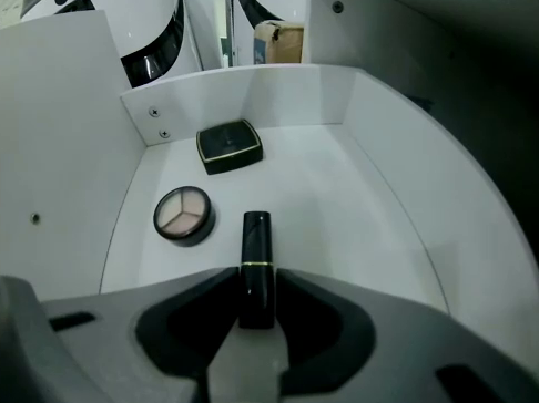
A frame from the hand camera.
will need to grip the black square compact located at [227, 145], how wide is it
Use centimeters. 6.3 centimeters
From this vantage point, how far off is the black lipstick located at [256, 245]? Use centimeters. 12.1 centimeters
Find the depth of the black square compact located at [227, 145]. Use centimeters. 16.7 centimeters
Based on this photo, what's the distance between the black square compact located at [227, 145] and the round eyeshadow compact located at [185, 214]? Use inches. 3.2 inches
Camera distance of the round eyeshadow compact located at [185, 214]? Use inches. 4.9 inches
